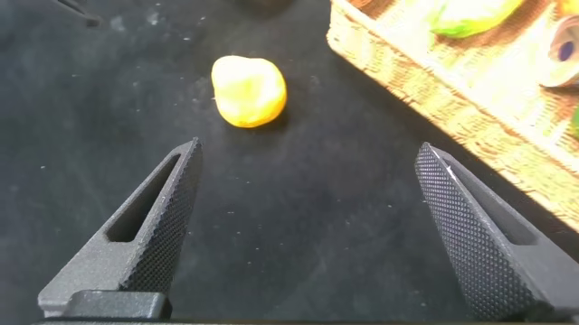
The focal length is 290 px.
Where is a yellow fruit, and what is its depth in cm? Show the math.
Pixel: (246, 78)
Edges: (214, 92), (286, 92)
Span in the image = 286 - 214 = 72 px
Real span ≈ 7.1 cm
Depth = focal length * real span / span in the image = 290 * 7.1 / 72 = 28.6 cm
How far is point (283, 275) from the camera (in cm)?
27.3
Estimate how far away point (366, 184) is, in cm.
29.6
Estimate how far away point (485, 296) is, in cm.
8.2
